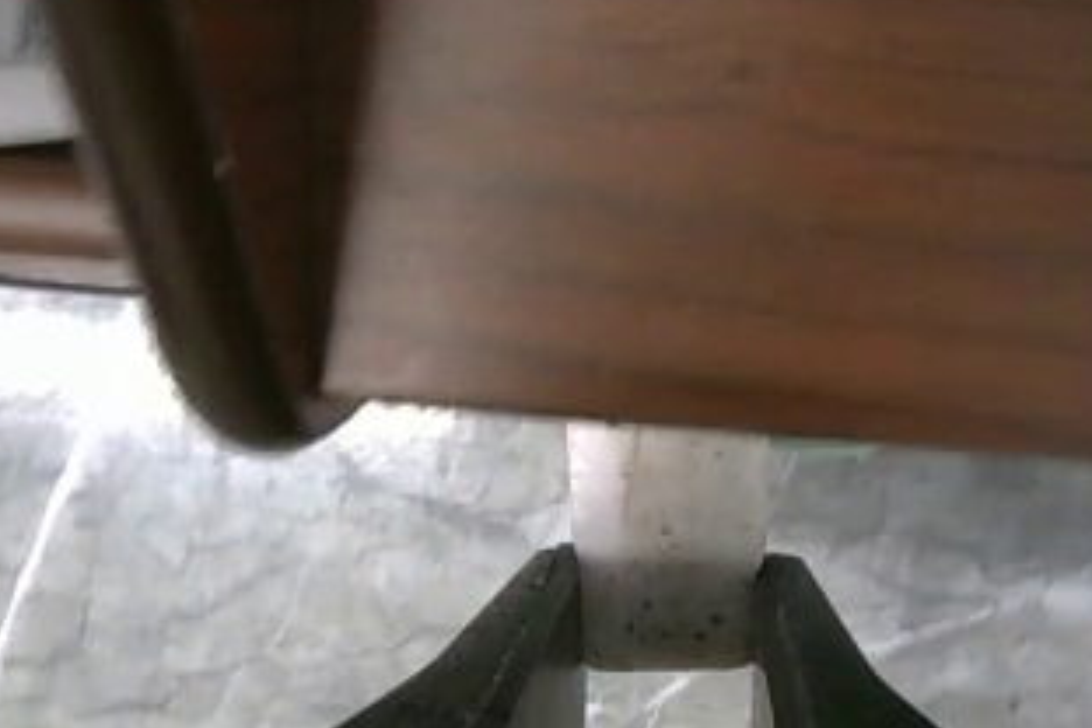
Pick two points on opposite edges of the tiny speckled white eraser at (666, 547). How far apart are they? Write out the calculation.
Real size ≈ 1.9 cm
Edges: (575, 547), (761, 547)
Size in pixels = 761 − 575 = 186 px
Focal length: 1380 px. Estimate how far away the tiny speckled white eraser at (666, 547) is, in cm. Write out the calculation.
Distance from the camera = focal length × real size ÷ size in pixels = 1380 × 1.9 ÷ 186 = 14.1 cm
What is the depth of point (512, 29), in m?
0.090
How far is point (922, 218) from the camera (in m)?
0.092
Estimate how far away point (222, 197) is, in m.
0.083
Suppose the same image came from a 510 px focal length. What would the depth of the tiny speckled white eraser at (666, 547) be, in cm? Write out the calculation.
Distance from the camera = focal length × real size ÷ size in pixels = 510 × 1.9 ÷ 186 = 5.2 cm
